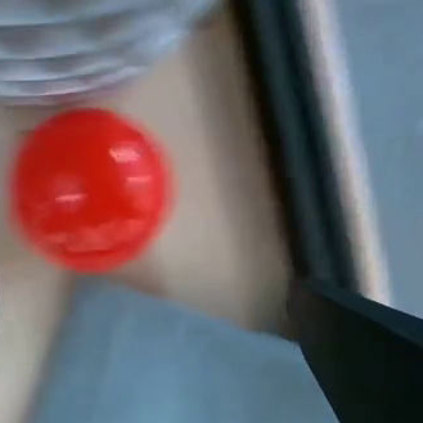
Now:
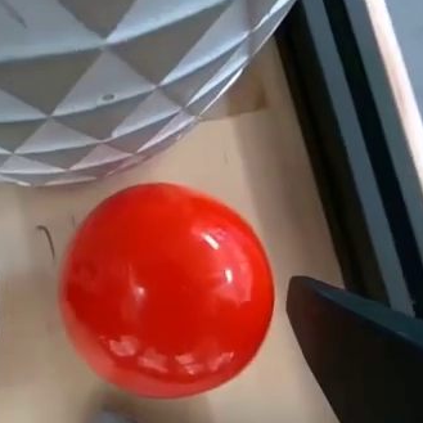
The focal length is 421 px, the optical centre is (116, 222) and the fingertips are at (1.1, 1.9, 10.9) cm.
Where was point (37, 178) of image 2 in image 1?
[11, 98]
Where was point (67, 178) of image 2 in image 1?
[36, 100]
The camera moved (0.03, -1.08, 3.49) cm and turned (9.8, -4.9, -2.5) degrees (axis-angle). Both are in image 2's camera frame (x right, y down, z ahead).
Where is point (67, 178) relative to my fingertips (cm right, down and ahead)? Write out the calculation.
Match in image 1: (36, 100)
Lens distortion: small
Corrected for the turn = (36, 100) rotated by (-9.8, 4.9, 2.5) degrees = (79, 174)
Disparity in x = 79 - 67 = 12 px
Pixels from centre = 79 - 116 = -37 px
Depth = (focal length × move right - pixels from centre × move ahead) / disparity = (421 × 0.03 - (-37) × 3.49) / 12 = (12.63 - (-129.13)) / 12 = 141.76 / 12 = 11.8 cm
Right of the camera = (x - centre x) × depth / focal length = (67 - 116) × 11.8 / 421 = -1.4 cm
Down from the camera = (y - centre y) × depth / focal length = (178 - 222) × 11.8 / 421 = -1.2 cm
From the fingertips = (right, down, depth) - fingertips = (-1.4, -1.2, 11.8) - (1.1, 1.9, 10.9) = (-2.5, -3.1, 0.9) cm
Between the fingers? no
